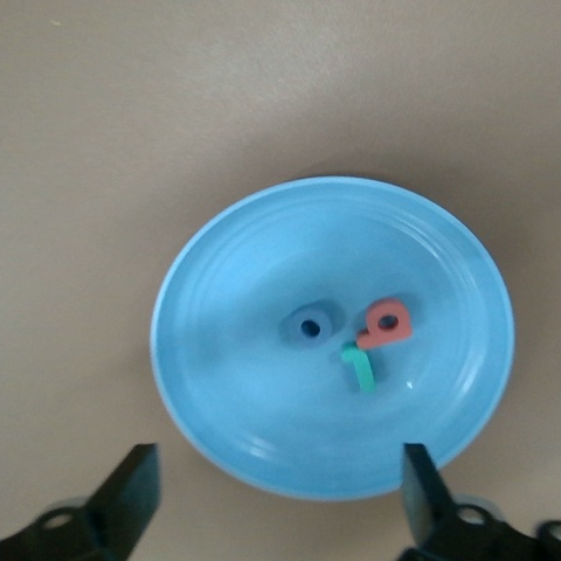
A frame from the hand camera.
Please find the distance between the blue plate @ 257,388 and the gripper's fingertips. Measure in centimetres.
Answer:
11.3
